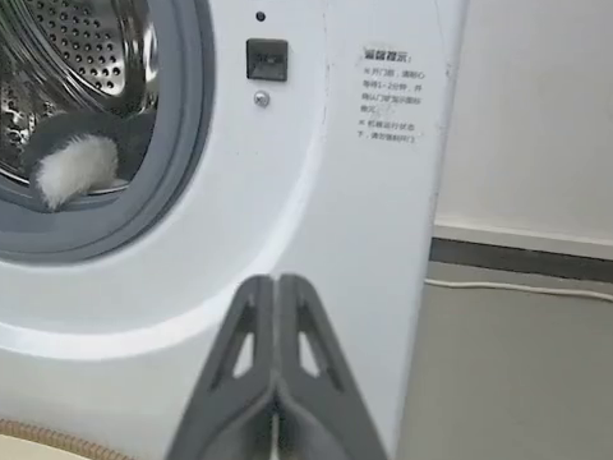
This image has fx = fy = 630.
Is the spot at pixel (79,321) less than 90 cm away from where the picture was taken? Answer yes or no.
Yes
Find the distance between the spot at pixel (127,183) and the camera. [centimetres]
53.4
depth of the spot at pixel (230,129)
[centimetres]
36.7
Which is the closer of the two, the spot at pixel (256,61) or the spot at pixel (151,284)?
spot at pixel (256,61)
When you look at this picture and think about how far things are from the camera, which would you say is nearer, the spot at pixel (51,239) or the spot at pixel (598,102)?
spot at pixel (51,239)
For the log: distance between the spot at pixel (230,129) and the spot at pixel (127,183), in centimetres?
20.2
